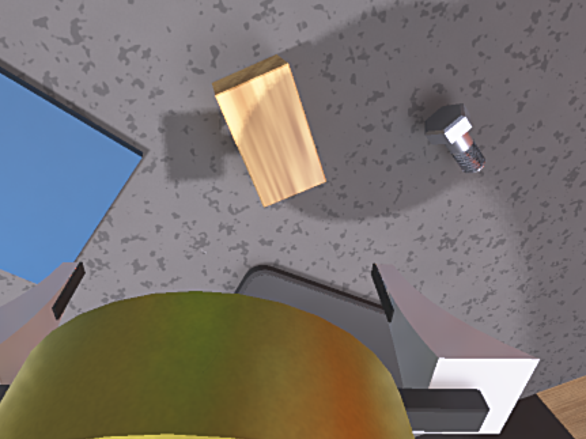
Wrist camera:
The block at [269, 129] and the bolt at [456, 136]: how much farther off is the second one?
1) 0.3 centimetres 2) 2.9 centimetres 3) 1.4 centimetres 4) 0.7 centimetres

2)

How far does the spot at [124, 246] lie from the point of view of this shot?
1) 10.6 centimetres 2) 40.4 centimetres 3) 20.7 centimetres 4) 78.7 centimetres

3)

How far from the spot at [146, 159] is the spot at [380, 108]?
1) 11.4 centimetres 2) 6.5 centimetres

1)

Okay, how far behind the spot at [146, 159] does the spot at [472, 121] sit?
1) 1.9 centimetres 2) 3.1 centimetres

2)

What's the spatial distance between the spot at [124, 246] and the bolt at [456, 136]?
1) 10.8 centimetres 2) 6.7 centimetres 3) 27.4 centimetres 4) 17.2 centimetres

4)

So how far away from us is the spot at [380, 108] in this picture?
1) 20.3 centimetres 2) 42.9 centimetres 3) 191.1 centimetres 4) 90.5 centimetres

1)

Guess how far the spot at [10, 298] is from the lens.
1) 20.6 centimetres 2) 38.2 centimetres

1)

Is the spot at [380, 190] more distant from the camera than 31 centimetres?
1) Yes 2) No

2)

